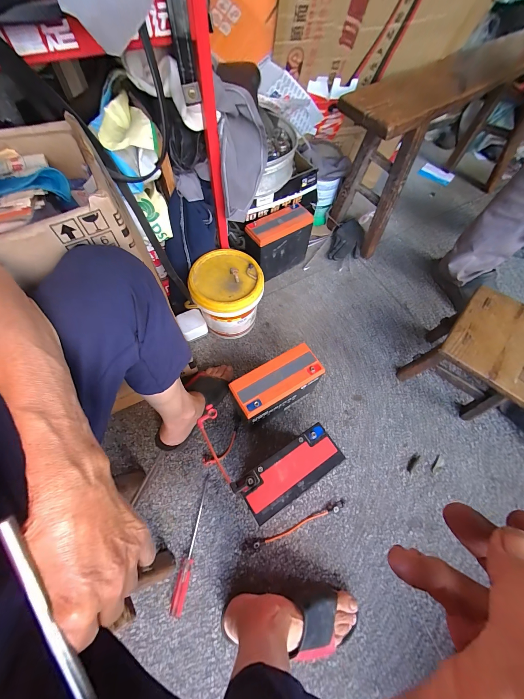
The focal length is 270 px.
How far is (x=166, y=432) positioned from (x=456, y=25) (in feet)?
3.850

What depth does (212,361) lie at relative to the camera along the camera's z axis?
71.4cm

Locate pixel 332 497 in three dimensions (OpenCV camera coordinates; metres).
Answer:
(0.152, 0.318, 0.584)

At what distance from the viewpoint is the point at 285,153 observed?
638 mm

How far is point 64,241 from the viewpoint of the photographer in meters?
0.293

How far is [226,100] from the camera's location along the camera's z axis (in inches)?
19.39

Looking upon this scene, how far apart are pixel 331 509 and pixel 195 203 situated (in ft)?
2.291

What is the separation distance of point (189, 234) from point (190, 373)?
0.320m

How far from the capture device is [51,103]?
367 mm

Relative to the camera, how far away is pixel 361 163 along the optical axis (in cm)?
77.1

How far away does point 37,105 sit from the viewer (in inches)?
14.47

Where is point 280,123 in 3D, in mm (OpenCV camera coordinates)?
(50, -599, 722)

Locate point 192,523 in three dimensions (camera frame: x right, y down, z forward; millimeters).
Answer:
(-141, 354, 553)

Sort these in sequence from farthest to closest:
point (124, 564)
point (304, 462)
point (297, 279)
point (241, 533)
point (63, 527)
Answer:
point (297, 279), point (241, 533), point (304, 462), point (124, 564), point (63, 527)

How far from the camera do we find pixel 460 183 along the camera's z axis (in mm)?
1226

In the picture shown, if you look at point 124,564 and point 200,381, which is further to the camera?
point 200,381

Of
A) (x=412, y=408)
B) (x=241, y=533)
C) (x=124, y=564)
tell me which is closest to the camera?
(x=124, y=564)

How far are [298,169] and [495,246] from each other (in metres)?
0.562

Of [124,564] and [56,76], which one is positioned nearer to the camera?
[124,564]

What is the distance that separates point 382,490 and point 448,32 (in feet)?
3.656

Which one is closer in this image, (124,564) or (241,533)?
(124,564)

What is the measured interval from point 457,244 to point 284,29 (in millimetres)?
664

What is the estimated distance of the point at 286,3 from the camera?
527 mm
